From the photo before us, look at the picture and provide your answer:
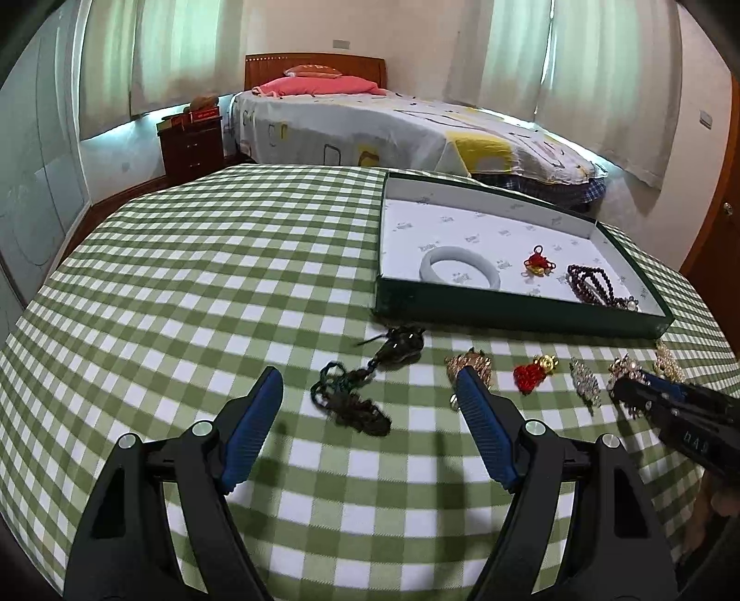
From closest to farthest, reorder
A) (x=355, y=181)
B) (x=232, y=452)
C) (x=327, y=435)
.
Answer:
(x=232, y=452), (x=327, y=435), (x=355, y=181)

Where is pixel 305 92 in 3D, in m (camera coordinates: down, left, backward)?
(-1.392, 0.442, -1.521)

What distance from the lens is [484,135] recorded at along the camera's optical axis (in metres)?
0.529

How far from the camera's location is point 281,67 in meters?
1.670

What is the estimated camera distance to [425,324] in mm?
195

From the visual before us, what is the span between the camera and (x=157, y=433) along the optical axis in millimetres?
114

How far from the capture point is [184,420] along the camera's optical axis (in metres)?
0.124

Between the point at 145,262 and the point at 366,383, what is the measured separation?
0.252 m

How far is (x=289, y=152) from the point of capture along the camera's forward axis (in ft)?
3.291

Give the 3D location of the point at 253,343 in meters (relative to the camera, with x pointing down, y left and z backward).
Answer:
(0.028, 0.075, -0.171)

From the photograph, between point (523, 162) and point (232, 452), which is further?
point (523, 162)

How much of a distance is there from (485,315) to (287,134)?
43.85 inches

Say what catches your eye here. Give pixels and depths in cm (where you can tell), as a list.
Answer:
- dark wooden nightstand [191,143]: 144.6 cm
- bed [370,119]: 60.1 cm
- dark green cord pendant [344,404]

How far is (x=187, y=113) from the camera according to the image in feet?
4.467

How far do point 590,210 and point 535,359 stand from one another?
70.93 inches

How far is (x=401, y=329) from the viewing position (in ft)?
0.587

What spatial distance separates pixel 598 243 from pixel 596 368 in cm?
26.0

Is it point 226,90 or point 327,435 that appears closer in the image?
point 327,435
